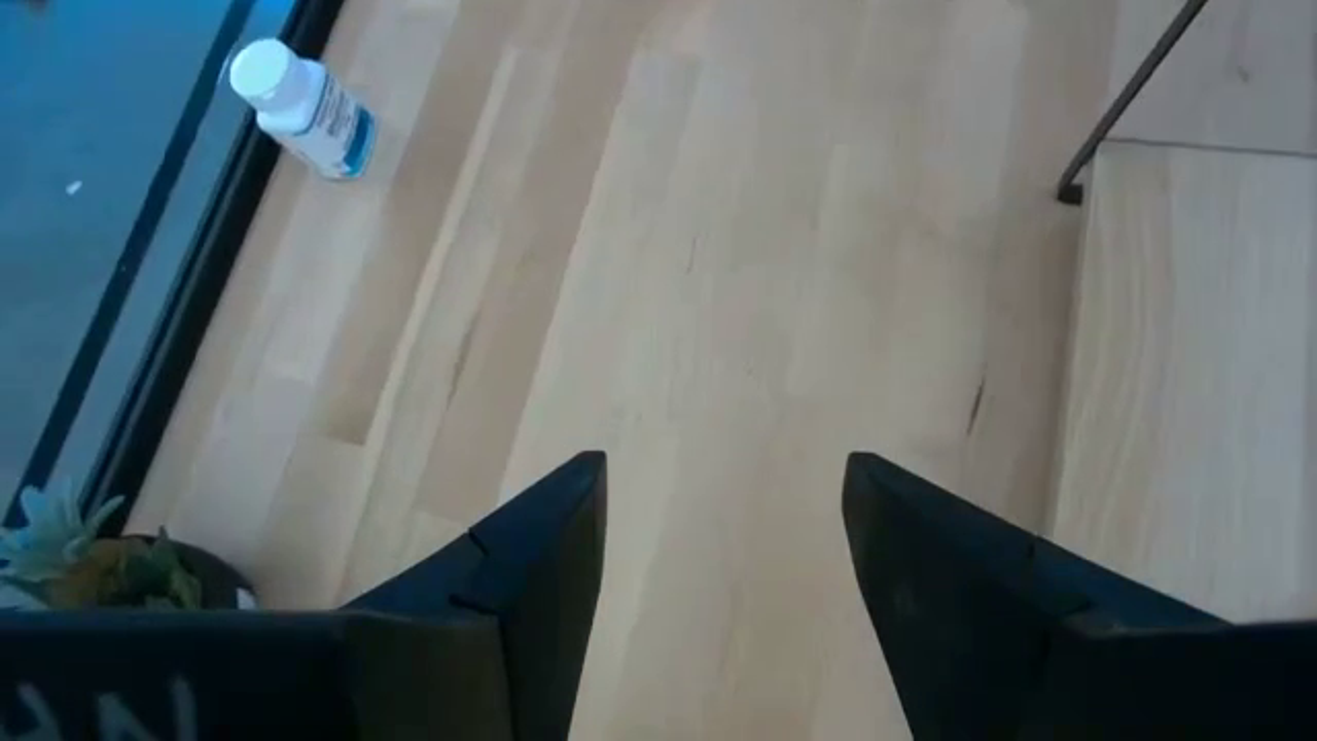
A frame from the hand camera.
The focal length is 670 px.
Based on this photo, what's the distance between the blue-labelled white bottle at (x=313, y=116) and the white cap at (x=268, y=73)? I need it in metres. 0.032 m.
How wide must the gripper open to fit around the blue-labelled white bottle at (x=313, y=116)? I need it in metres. 0.051 m.
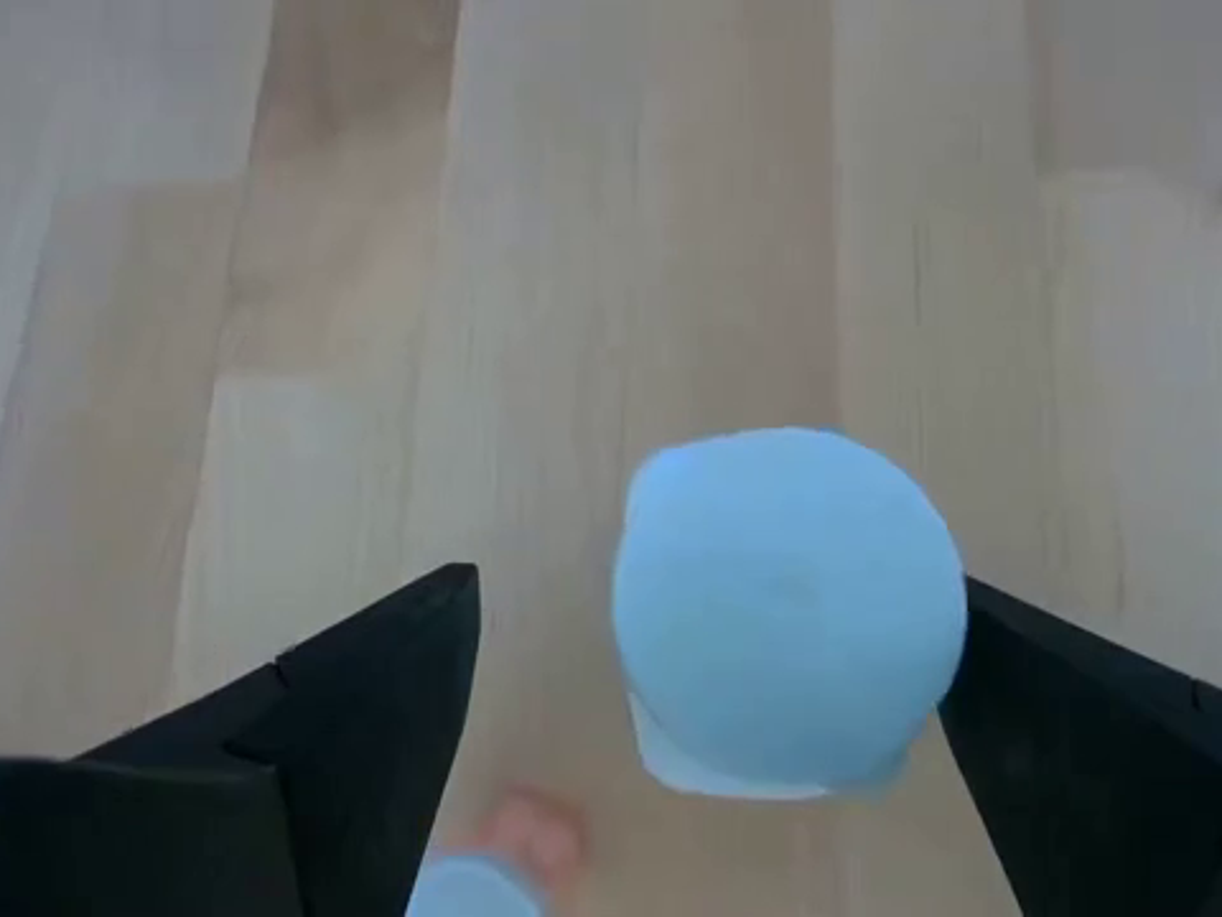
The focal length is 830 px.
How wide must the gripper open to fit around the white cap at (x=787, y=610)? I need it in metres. 0.037 m.
